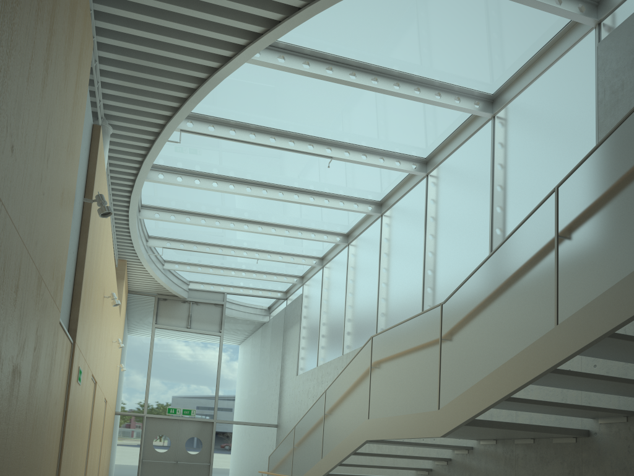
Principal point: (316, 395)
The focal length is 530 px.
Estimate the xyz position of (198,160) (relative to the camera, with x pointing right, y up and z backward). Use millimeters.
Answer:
(-1957, 3882, -8683)

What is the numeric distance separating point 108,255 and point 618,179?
6.10 meters

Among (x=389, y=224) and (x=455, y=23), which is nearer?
(x=455, y=23)

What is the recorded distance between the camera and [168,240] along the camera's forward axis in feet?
40.4

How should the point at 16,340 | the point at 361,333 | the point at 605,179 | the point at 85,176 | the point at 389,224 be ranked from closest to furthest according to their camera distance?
the point at 16,340, the point at 605,179, the point at 85,176, the point at 389,224, the point at 361,333

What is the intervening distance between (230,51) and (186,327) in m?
10.7

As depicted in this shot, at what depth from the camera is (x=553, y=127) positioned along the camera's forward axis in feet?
19.7

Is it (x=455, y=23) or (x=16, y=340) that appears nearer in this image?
(x=16, y=340)

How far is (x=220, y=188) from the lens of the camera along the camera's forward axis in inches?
366

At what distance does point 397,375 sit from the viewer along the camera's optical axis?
5622 millimetres

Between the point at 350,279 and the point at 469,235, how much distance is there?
14.6 feet

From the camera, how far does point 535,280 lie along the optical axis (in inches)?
148

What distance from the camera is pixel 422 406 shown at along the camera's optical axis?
16.6 feet

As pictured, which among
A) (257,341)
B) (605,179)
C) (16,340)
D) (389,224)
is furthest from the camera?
(257,341)

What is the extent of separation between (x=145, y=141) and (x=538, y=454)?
653 centimetres

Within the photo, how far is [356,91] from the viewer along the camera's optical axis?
6926 mm

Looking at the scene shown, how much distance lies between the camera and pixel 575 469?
519cm

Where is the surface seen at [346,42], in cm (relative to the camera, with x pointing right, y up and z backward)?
(34, 406, -605)

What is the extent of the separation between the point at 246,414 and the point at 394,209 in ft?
26.8

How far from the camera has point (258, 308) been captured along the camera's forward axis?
1641 centimetres

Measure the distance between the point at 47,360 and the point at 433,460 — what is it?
514 cm

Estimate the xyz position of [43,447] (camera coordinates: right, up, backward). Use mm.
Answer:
(-1828, -344, -3510)

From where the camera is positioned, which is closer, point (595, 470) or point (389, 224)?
point (595, 470)
